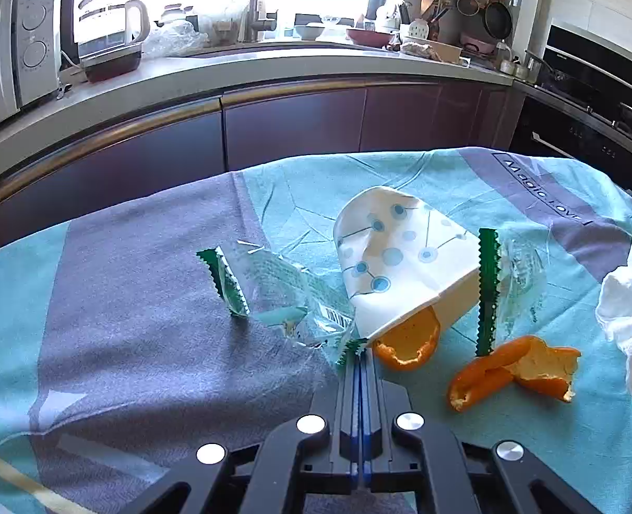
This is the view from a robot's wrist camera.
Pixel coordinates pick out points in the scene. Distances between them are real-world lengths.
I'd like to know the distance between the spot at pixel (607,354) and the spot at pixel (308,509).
They're about 0.219 m apart.
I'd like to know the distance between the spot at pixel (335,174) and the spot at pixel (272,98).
They're about 0.303 m apart.
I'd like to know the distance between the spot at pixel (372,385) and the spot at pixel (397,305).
They're about 0.051 m apart.
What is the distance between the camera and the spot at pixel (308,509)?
Maybe 0.097 m.
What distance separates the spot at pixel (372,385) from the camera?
0.097 m, roughly.
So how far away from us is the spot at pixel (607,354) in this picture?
Roughly 0.149 m from the viewpoint.
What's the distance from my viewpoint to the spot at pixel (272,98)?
0.501 m.
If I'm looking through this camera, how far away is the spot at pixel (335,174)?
0.288 m or so.
